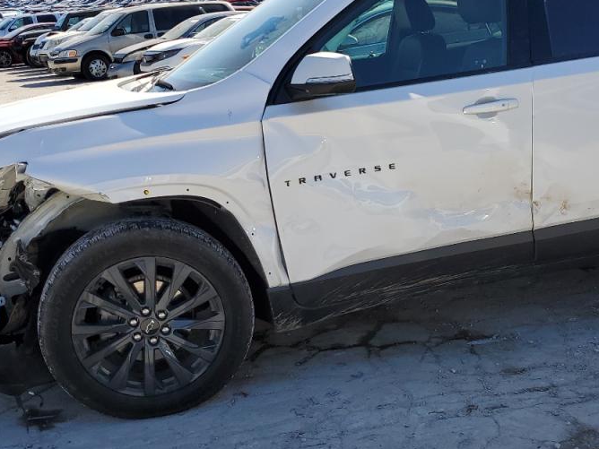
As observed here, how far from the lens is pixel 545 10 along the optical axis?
4132 millimetres

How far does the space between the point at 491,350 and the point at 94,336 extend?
6.09ft

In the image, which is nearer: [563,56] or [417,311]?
[563,56]

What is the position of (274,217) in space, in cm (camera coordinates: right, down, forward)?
(-10, -3, 389)

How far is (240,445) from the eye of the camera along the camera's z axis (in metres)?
3.68

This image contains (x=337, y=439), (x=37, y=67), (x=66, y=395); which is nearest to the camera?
(x=337, y=439)

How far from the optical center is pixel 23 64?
31.4 metres

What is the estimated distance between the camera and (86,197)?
12.5 ft

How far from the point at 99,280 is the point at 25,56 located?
2815 centimetres

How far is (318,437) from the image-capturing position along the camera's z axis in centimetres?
368

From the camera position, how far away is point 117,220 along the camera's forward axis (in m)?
3.92

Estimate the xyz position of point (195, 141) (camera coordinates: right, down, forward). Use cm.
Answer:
(-43, -34, 382)

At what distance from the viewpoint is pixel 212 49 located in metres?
4.60

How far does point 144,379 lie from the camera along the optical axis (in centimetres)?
394

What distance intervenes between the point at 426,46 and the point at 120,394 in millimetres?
2028

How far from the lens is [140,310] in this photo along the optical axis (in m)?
3.88

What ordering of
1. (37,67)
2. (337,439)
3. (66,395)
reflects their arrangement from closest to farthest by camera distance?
(337,439) → (66,395) → (37,67)

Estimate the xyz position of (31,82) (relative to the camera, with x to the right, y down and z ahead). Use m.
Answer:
(-6.72, -3.59, 23.92)

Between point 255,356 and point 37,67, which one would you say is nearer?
point 255,356

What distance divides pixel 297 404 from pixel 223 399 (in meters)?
0.36

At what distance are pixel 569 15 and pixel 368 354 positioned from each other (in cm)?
189

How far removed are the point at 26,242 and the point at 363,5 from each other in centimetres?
177

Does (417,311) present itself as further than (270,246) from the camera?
Yes
